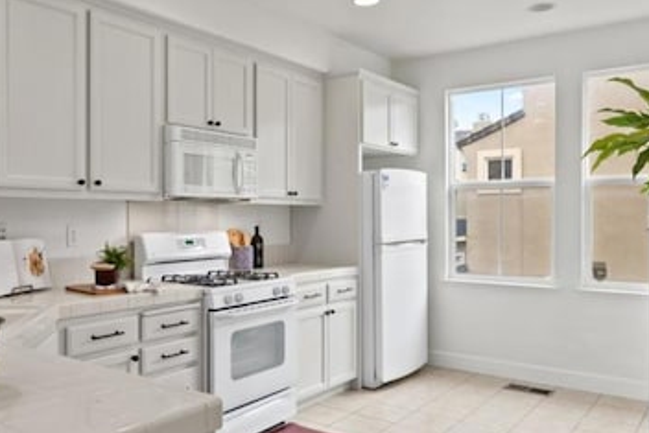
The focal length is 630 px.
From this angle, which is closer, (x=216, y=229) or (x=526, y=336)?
(x=216, y=229)

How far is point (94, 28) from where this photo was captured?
310 cm

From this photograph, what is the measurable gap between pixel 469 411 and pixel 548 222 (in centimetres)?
165

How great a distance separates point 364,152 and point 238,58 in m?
1.34

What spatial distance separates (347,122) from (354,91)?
0.23 meters

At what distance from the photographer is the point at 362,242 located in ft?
15.3

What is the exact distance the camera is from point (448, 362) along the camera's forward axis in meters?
5.33

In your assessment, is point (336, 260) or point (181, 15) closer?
point (181, 15)

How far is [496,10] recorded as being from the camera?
434cm

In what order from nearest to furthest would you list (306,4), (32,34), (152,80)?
(32,34), (152,80), (306,4)

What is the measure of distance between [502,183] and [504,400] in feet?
5.61

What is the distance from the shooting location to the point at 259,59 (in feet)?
13.9

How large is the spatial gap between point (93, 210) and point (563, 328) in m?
3.51

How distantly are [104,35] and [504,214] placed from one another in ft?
11.2

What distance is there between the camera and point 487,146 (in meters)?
5.26

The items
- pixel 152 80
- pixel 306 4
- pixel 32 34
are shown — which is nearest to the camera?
pixel 32 34

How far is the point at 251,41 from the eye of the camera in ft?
13.4

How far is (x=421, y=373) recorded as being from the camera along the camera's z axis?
5.19m

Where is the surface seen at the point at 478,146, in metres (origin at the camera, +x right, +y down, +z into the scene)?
(1.25, -0.57, 5.30)

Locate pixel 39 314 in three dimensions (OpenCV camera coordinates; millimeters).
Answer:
(-1109, 379, 2359)

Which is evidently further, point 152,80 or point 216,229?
point 216,229

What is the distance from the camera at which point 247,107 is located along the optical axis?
4112mm

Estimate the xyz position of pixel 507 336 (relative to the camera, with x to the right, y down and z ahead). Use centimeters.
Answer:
(143, 95, 509)
